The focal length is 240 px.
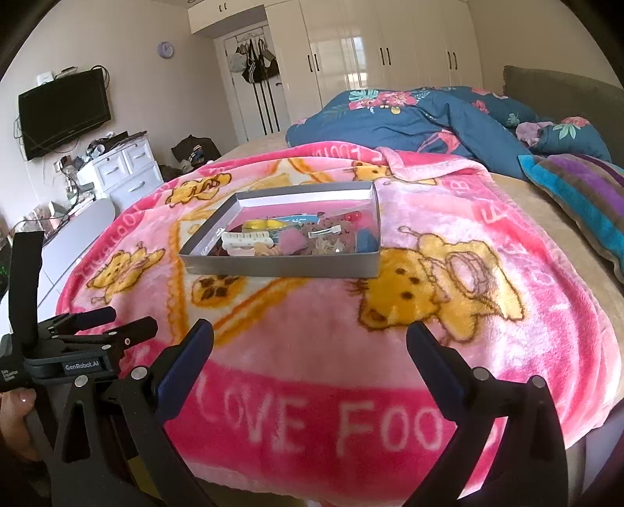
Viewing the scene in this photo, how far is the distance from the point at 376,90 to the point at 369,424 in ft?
2.863

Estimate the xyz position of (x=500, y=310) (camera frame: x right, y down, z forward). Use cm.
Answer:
(19.9, 5.7, 18.8)

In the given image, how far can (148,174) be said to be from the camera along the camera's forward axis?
1358 mm

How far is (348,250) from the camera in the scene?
300mm

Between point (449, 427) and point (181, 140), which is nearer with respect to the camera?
point (449, 427)

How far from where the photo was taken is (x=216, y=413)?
0.179m

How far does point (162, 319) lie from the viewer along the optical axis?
0.278m

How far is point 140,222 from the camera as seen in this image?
0.571 m

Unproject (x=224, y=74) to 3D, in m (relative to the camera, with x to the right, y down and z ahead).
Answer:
(-1.239, -2.639, 2.573)

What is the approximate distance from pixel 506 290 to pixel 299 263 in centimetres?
26.0

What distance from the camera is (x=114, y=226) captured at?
0.520 meters

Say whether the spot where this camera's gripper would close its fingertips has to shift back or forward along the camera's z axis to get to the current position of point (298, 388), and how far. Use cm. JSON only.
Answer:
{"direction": "forward", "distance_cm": 5.8}

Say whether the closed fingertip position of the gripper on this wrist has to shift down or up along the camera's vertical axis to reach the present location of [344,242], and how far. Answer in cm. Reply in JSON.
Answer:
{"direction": "up", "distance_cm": 5.4}

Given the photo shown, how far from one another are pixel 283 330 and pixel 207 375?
3.78 inches

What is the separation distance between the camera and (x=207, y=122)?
2.475m

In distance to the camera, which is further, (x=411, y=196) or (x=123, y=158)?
(x=123, y=158)

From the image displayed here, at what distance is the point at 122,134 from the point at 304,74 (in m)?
1.970

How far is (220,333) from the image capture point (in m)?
0.252

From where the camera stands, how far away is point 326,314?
0.827ft

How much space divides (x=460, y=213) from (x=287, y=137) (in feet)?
2.886

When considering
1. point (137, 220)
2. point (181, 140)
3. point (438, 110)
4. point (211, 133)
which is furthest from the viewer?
point (211, 133)

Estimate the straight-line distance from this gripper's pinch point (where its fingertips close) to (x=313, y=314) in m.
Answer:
0.128

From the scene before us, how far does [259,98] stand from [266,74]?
0.381 m

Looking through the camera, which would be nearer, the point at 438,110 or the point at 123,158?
the point at 438,110

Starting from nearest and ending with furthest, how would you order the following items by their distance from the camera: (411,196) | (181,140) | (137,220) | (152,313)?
1. (152,313)
2. (411,196)
3. (137,220)
4. (181,140)

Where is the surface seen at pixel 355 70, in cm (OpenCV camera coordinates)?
(49.3, -202.8, 199.2)

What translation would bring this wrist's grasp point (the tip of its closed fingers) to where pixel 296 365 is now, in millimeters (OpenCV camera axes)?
(-14, 65, 77)
